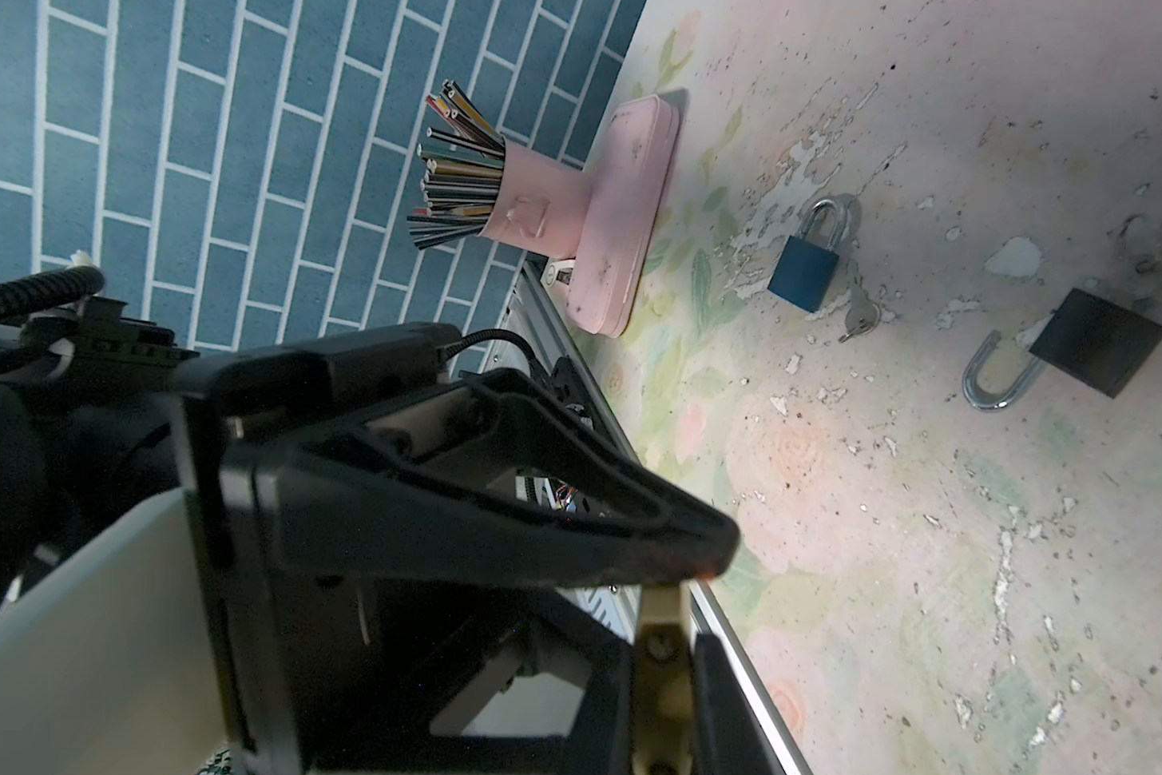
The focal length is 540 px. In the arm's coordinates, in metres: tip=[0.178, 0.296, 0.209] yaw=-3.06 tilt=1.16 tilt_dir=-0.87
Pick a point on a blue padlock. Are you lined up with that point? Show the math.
Blue padlock: at (804, 270)
Where the gripper would land if lowered straight down: (1067, 617)
Gap right in the picture ~ -0.084 m
Gap up in the picture ~ 0.172 m
Picture right, in the arm's axes = (cos(yaw), sin(yaw)) = (cos(-3.06), sin(-3.06)) = (-0.997, -0.082)
Picture up, in the arm's axes = (-sin(yaw), cos(yaw)) = (0.082, -0.997)
Move = gap right * picture right + gap up * picture up = -0.084 * (-0.997, -0.082) + 0.172 * (0.082, -0.997) = (0.098, -0.165) m
Target = tip + move = (0.178, 0.296) + (0.098, -0.165) = (0.276, 0.131) m
Distance to move = sqrt(0.098**2 + (-0.165)**2) = 0.192 m
Lined up (within 0.02 m)? 0.192 >= 0.02, so no
